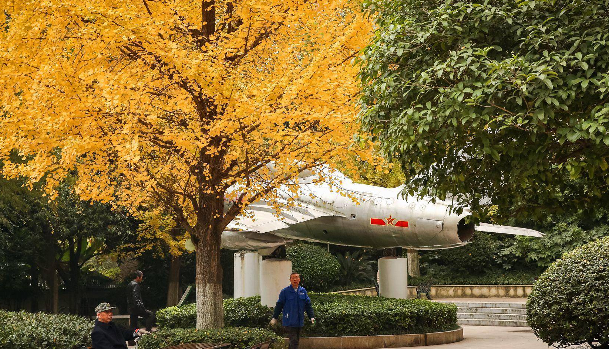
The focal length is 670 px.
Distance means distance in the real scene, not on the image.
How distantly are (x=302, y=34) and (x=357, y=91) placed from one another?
4.63 feet

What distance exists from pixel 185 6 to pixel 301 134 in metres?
2.38

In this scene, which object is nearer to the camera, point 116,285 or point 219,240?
point 219,240

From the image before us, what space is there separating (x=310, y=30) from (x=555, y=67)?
16.8 ft

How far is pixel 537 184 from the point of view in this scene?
7.76 meters

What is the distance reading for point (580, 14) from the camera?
231 inches

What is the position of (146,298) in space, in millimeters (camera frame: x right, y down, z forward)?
(-6642, 5232, 28534)

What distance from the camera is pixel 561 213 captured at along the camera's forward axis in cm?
816

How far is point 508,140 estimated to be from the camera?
20.8 ft

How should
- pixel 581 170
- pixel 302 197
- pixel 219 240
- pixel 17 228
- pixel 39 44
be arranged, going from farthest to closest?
1. pixel 17 228
2. pixel 302 197
3. pixel 219 240
4. pixel 39 44
5. pixel 581 170

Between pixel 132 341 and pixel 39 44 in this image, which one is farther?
pixel 132 341

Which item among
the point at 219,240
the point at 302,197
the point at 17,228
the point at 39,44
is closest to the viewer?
the point at 39,44

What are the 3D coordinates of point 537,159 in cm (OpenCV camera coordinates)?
(210, -14, 599)

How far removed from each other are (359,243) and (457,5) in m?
10.7

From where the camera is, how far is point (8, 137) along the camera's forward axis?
9577 mm

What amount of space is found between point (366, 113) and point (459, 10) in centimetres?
147

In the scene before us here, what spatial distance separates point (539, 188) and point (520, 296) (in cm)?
1840

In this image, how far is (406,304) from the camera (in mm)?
15146

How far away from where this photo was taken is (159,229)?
25397 mm

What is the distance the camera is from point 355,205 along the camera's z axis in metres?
15.9

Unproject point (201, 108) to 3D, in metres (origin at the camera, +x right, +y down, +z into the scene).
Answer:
(-1.56, -1.00, 10.30)

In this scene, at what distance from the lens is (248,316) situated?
14614mm

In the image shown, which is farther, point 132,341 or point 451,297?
point 451,297
